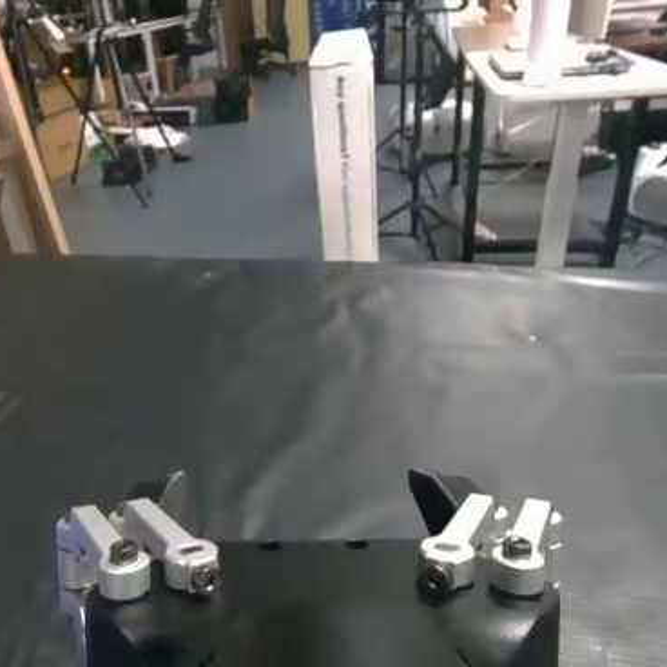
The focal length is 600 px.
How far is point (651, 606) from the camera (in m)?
0.251
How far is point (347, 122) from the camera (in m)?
1.101
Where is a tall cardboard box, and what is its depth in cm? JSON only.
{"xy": [338, 64], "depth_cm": 106.1}
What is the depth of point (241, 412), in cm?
39.0
